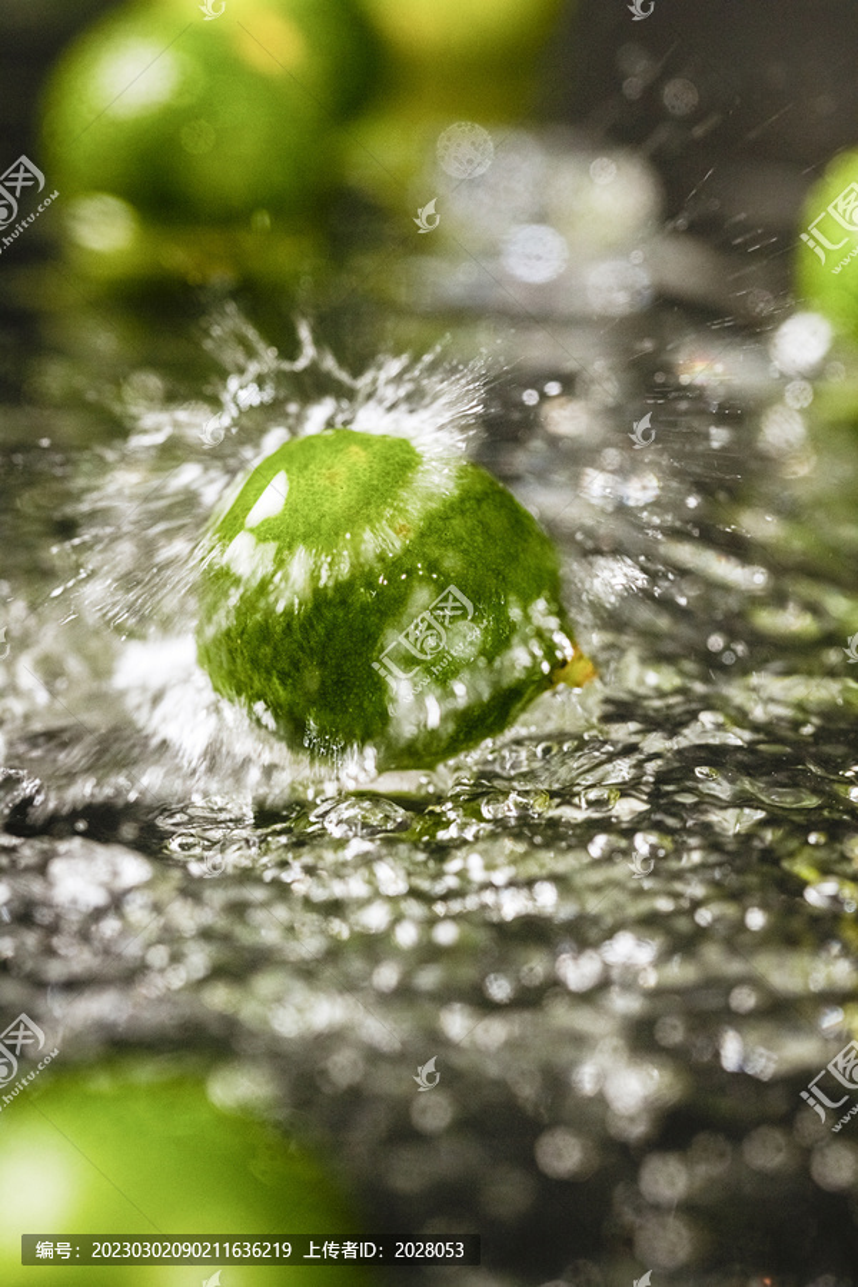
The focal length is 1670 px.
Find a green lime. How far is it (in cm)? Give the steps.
Pixel: (381, 601)
Edges: (206, 558), (587, 661)
Apparent span = sqrt((587 - 206)**2 + (661 - 558)**2) = 395 px
Physical span ~ 5.8 cm
Distance = focal length * physical span / apparent span = 1670 * 5.8 / 395 = 24.5 cm
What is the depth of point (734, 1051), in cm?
22.4
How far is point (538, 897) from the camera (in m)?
0.24
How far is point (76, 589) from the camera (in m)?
0.29
